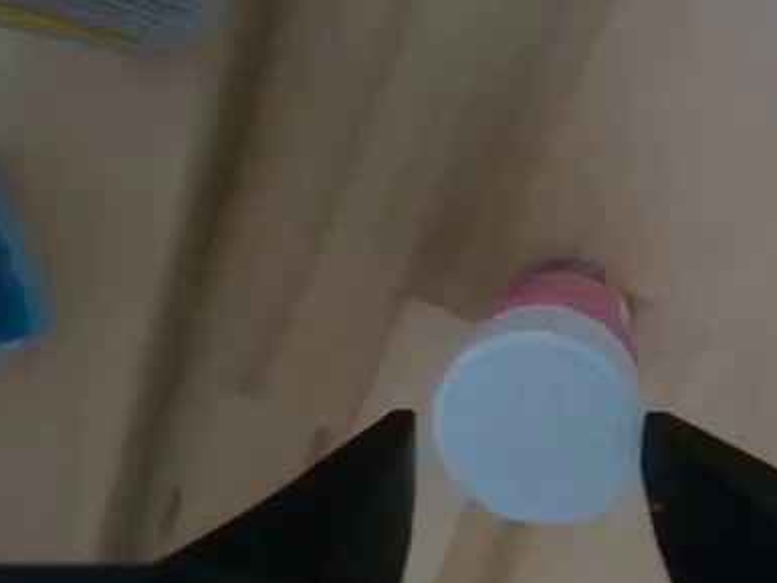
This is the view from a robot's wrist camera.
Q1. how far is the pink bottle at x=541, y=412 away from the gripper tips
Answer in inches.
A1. 0.3 inches.

